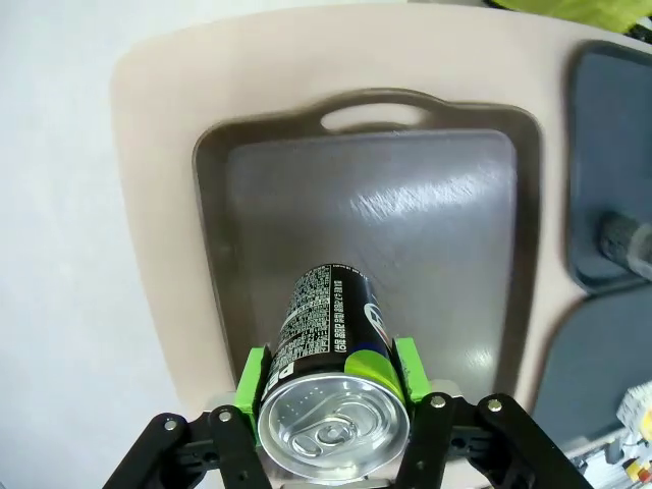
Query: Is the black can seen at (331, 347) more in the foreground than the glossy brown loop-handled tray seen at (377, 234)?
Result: yes
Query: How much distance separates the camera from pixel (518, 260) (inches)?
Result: about 12.4in
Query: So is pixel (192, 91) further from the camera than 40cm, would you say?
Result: no
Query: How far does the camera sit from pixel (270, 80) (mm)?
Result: about 263mm
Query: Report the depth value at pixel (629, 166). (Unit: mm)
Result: about 294mm
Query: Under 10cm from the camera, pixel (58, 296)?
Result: no
